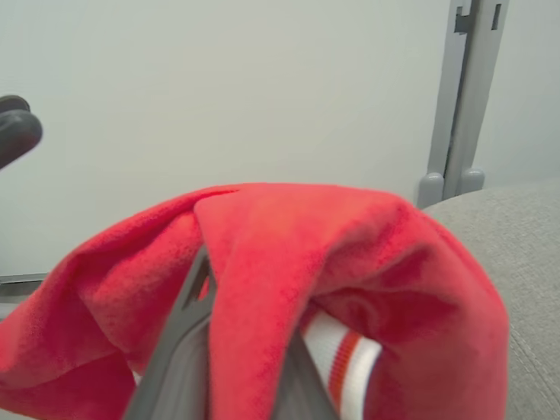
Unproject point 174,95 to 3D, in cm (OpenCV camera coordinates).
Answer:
(-17.6, -19.1, 61.0)

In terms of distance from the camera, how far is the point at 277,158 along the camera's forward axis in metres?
0.68

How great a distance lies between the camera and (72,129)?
62.1 cm

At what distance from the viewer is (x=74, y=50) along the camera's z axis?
55.8 centimetres

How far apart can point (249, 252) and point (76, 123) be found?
66.5cm

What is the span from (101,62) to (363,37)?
410 mm

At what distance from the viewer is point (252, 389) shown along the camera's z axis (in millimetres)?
61

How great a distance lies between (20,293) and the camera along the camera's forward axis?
0.81m

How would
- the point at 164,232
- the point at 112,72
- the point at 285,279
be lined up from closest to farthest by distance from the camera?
1. the point at 285,279
2. the point at 164,232
3. the point at 112,72

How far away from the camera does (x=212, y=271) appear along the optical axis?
8.4 centimetres

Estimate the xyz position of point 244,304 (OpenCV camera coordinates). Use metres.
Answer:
(-0.006, 0.017, 0.069)

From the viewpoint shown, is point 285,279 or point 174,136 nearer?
point 285,279

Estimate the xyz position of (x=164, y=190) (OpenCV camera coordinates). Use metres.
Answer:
(-0.219, -0.037, 0.695)

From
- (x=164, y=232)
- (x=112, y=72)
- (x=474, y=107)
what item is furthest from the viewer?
(x=474, y=107)

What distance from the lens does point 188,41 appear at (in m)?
0.57

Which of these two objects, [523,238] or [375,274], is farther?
[523,238]

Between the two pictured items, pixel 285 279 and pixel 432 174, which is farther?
pixel 432 174

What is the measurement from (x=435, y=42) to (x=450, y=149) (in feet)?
0.60

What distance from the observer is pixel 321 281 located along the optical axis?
0.254 feet

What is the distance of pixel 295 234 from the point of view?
0.07 meters

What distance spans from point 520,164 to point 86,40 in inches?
29.93

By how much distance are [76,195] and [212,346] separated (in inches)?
28.80

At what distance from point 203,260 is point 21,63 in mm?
668
